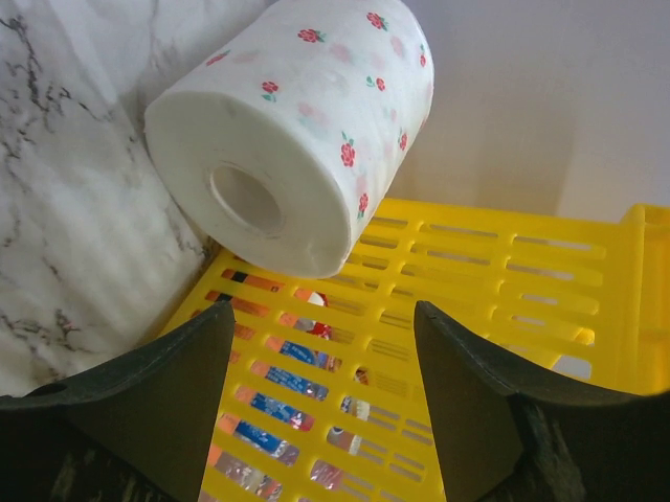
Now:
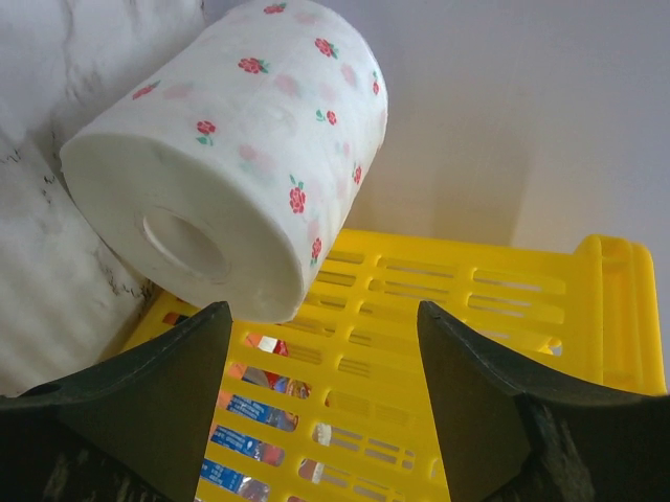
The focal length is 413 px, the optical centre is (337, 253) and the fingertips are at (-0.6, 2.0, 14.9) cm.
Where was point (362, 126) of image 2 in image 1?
[409, 95]
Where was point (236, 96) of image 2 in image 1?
[295, 61]
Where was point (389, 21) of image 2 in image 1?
out of view
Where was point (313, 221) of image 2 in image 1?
[362, 176]
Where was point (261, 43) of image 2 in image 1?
[318, 16]
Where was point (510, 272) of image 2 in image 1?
[552, 240]
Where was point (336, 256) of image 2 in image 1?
[379, 222]
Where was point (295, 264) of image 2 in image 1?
[344, 214]
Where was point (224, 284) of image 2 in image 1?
[278, 239]
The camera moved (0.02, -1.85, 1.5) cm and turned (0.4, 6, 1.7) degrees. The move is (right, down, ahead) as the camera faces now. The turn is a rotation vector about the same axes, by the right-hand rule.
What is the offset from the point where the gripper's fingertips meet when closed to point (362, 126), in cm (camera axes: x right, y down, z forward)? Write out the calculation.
In image 1: (409, 95)
Lens distortion: small
With the camera's turn undone = (409, 95) rotated by (-0.4, -6, -1.7) degrees = (360, 99)
Disparity in y = 99 − 126 = -27 px
Pixels from centre = 99 − 253 = -154 px
Depth = (focal length × move down − pixels from centre × move ahead) ÷ disparity = (413 × (-1.85) − (-154) × 1.5) ÷ (-27) = (-764.05 − (-231)) ÷ (-27) = -533.05 ÷ (-27) = 19.7 cm
Right of the camera = (x − centre x) × depth ÷ focal length = (362 − 337) × 19.7 ÷ 413 = 1.2 cm
Down from the camera = (y − centre y) × depth ÷ focal length = (126 − 253) × 19.7 ÷ 413 = -6.1 cm
Offset = (right, down, depth) − fingertips = (1.2, -6.1, 19.7) − (-0.6, 2.0, 14.9) = (1.8, -8.1, 4.8) cm
Between the fingers? no
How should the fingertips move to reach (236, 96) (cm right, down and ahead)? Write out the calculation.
In image 1: (295, 61)
Lens distortion: small
With the camera's turn undone = (295, 61) rotated by (-0.4, -6, -1.7) degrees = (245, 63)
Disparity in y = 63 − 96 = -33 px
Pixels from centre = 63 − 253 = -190 px
Depth = (focal length × move down − pixels from centre × move ahead) ÷ disparity = (413 × (-1.85) − (-190) × 1.5) ÷ (-33) = (-764.05 − (-285)) ÷ (-33) = -479.05 ÷ (-33) = 14.5 cm
Right of the camera = (x − centre x) × depth ÷ focal length = (236 − 337) × 14.5 ÷ 413 = -3.5 cm
Down from the camera = (y − centre y) × depth ÷ focal length = (96 − 253) × 14.5 ÷ 413 = -5.5 cm
Offset = (right, down, depth) − fingertips = (-3.5, -5.5, 14.5) − (-0.6, 2.0, 14.9) = (-2.9, -7.5, -0.4) cm
Between the fingers? no
